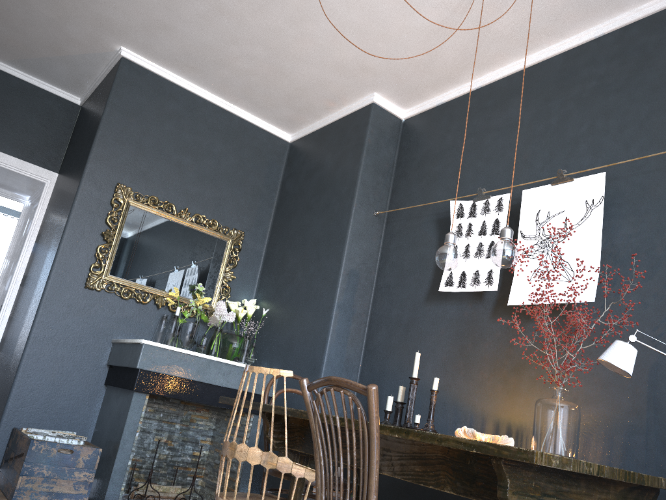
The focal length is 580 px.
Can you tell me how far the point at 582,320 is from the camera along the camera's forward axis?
7.95 ft

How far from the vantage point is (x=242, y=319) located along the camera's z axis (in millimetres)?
4561

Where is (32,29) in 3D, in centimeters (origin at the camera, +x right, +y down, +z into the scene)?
(-218, -166, 418)

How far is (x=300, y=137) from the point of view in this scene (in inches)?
193

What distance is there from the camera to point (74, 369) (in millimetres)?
3775

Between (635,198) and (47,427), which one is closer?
(635,198)

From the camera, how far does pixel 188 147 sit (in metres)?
4.44

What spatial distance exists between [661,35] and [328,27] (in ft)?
5.97

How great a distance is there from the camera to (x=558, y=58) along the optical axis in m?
3.31

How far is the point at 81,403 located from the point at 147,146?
1.85 metres

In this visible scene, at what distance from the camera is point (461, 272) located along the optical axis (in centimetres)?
325

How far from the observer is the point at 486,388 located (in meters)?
2.98

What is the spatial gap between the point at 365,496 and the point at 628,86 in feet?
8.12

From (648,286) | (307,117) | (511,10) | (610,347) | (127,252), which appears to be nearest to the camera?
(610,347)

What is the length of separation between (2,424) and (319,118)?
10.1ft

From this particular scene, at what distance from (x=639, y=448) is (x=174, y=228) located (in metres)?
3.26

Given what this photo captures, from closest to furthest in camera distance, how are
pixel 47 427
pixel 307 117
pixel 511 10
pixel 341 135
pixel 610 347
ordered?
pixel 610 347 < pixel 511 10 < pixel 47 427 < pixel 341 135 < pixel 307 117

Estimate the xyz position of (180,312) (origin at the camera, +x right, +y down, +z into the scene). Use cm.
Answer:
(-111, 39, 421)

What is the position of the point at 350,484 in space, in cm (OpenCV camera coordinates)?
(8, 106, 271)

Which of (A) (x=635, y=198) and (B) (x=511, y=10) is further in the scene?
(B) (x=511, y=10)

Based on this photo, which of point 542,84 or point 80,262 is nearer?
point 542,84

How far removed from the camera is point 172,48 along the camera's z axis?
408 centimetres

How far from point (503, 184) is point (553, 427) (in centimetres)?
152
